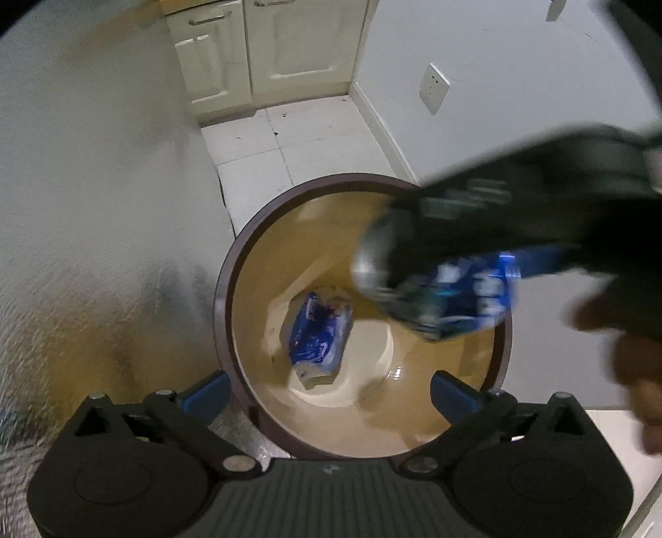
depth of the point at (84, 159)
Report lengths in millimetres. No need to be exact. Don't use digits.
one hundred thirty-nine millimetres
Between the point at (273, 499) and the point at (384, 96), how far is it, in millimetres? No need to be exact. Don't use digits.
nine hundred seventy millimetres
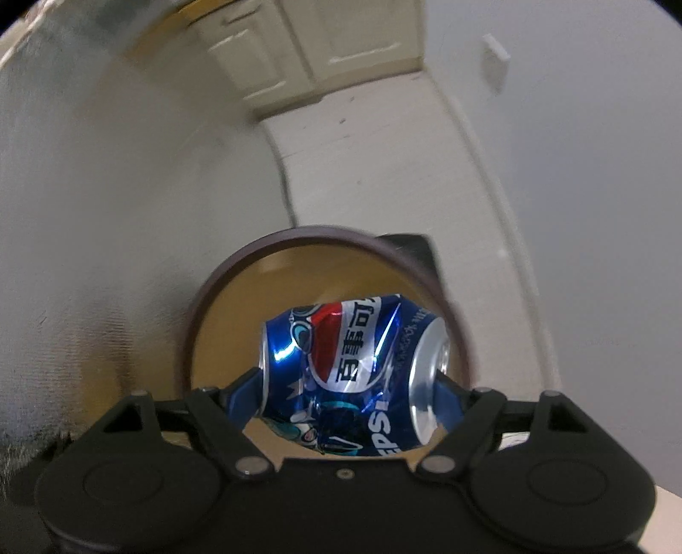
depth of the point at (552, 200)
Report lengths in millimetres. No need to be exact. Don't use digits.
four hundred sixty millimetres
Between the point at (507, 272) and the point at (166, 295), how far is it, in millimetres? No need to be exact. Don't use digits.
seven hundred twenty millimetres
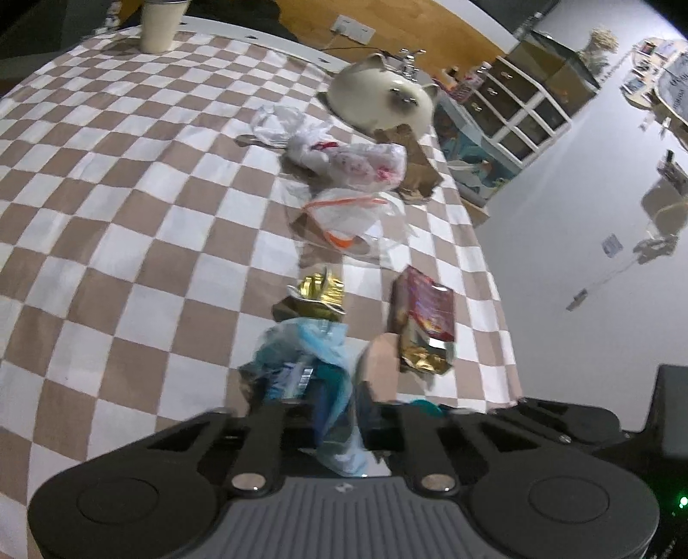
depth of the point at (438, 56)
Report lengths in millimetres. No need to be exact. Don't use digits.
one thousand fifty-one millimetres
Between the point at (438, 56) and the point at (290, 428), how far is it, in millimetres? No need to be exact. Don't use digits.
one thousand five hundred ninety millimetres
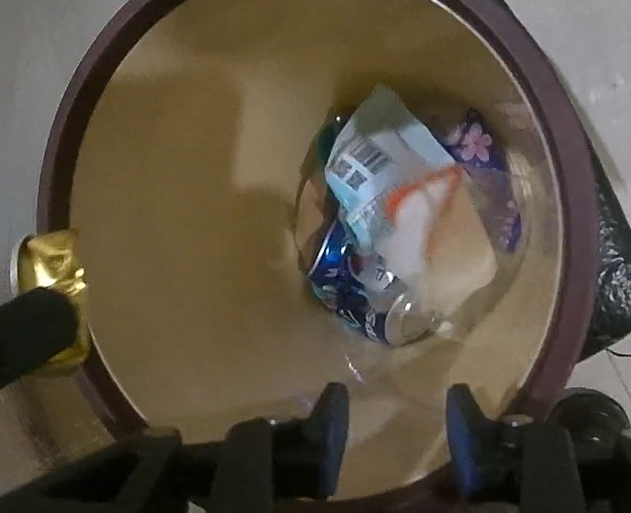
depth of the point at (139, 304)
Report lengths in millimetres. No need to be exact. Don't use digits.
two hundred ninety-eight millimetres
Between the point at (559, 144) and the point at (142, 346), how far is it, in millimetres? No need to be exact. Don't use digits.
two hundred twenty-nine millimetres
